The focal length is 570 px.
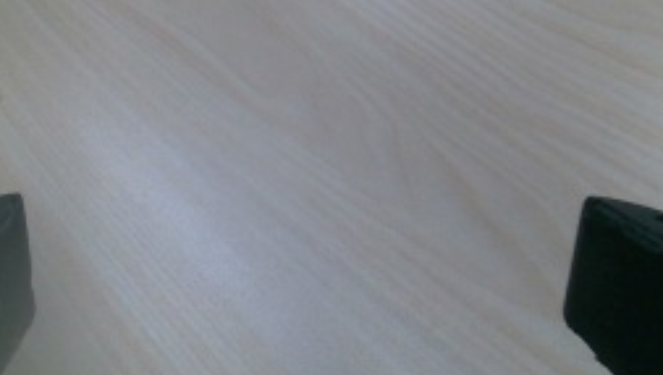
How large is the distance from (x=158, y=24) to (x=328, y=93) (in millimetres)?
83

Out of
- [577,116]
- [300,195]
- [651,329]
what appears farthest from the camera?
[577,116]

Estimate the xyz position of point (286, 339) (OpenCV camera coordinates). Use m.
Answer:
(-0.014, 0.047, 0.178)

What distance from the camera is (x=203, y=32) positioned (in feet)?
0.788

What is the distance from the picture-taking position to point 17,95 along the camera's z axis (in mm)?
218

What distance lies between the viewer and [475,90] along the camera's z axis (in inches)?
9.14

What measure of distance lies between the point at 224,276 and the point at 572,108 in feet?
0.478

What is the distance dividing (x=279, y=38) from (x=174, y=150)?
69 mm

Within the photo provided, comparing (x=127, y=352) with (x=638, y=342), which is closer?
(x=638, y=342)

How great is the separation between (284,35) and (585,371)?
0.163 metres

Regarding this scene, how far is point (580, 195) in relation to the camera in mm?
212

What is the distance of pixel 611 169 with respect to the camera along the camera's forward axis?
0.716 feet

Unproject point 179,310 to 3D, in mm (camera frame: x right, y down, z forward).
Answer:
(-49, 40, 180)

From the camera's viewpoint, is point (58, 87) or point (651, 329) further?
point (58, 87)

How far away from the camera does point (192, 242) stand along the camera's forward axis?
0.192m

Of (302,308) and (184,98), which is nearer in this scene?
(302,308)

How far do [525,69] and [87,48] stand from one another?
181mm

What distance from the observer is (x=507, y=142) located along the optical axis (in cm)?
22.1

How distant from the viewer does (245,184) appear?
0.671ft

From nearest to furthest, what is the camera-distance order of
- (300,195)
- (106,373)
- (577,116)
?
(106,373) → (300,195) → (577,116)

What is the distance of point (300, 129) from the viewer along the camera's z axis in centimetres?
21.8

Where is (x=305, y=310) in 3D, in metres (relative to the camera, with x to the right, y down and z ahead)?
(-0.009, 0.039, 0.183)

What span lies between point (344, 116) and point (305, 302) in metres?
0.076
